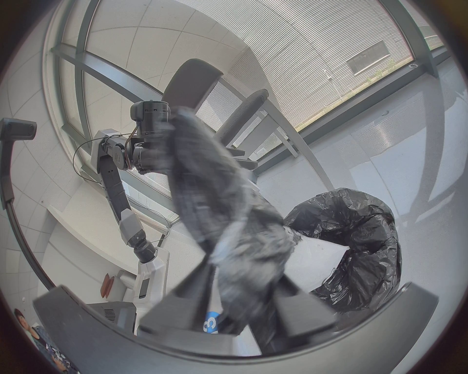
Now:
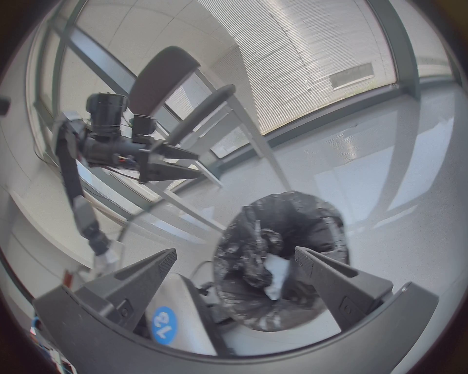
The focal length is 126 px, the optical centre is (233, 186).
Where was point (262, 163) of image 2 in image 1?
[298, 162]
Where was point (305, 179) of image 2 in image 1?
[345, 174]
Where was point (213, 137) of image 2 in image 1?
[251, 144]
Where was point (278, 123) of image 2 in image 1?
[308, 118]
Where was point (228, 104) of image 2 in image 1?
[263, 109]
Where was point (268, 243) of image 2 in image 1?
moved
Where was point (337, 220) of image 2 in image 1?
[388, 216]
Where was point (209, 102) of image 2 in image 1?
[244, 109]
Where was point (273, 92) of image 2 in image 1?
[297, 88]
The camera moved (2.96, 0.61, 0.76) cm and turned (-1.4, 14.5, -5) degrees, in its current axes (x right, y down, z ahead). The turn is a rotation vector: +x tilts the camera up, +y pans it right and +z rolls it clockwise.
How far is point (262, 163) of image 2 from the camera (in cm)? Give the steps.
In image 1: (298, 162)
Lens distortion: too large to triangulate
Estimated depth: about 73.2 cm
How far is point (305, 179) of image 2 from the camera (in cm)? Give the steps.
In image 1: (345, 174)
Lens distortion: too large to triangulate
Estimated depth: about 48.7 cm
